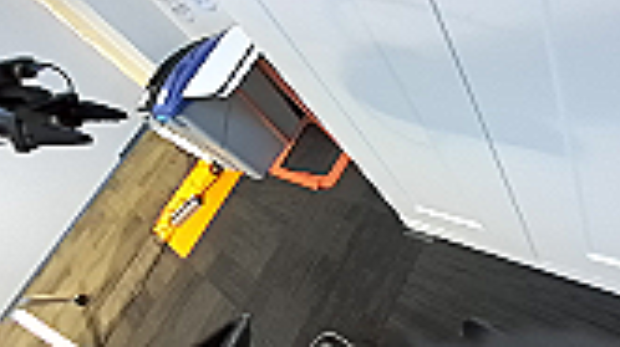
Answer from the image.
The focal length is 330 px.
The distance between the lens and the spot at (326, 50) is 58.0 cm.
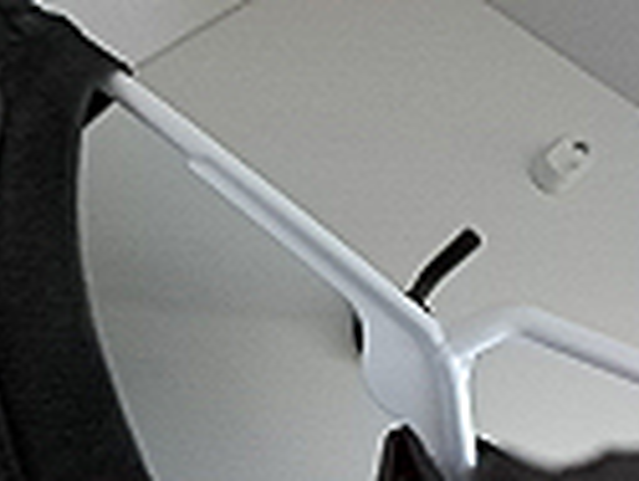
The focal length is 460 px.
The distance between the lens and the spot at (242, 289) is 24.9 cm.
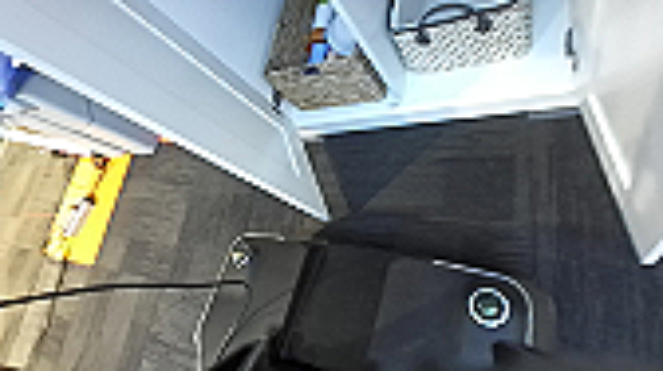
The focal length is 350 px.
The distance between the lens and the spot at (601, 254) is 71.7 cm.
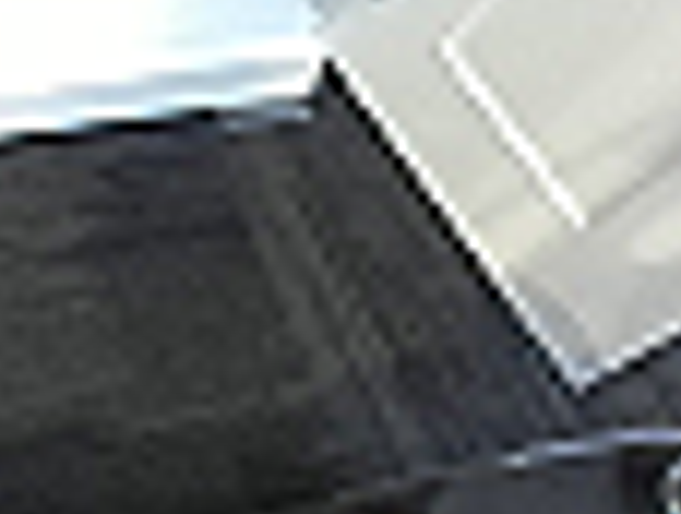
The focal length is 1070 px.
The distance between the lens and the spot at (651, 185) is 93.1 cm.
